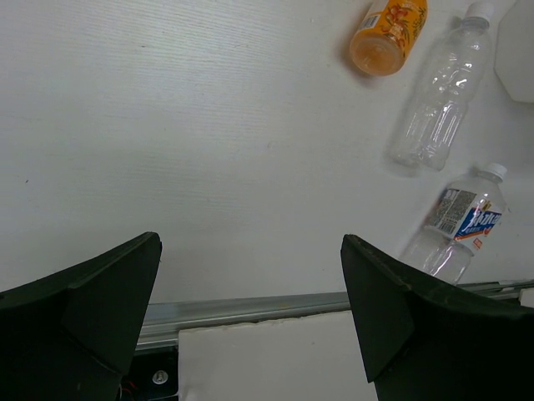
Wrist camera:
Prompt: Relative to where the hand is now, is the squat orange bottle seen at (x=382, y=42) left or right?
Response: Right.

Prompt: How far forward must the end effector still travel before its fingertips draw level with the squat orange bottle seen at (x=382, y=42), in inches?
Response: 10.4in.

